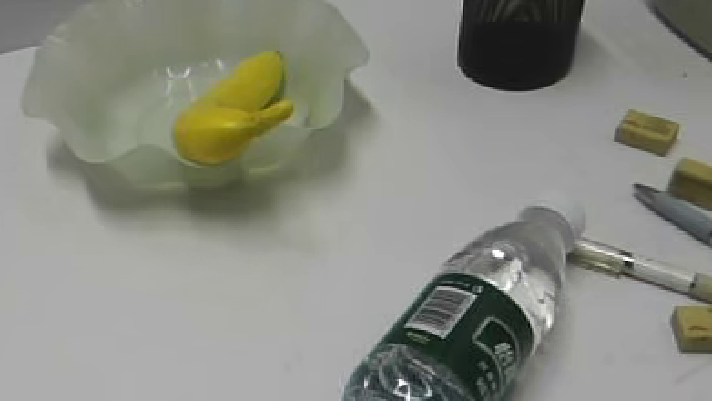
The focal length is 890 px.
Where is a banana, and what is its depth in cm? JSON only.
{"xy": [212, 133], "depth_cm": 48.3}
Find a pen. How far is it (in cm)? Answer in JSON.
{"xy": [674, 210], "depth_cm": 50.8}
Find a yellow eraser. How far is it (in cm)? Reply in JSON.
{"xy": [707, 329], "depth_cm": 44.4}
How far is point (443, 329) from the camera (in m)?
0.392
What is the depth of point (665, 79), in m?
0.606
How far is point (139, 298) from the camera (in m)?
0.503
